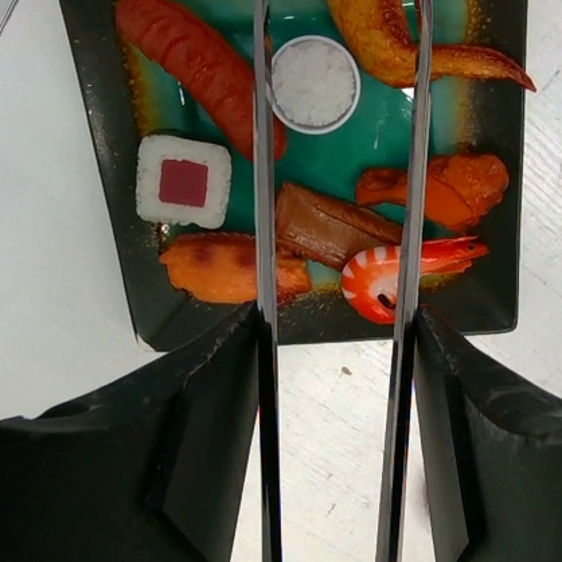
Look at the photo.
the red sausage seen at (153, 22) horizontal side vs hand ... left
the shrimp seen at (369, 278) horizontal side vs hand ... right
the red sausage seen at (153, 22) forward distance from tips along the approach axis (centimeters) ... 14
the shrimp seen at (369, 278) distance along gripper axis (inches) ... 3
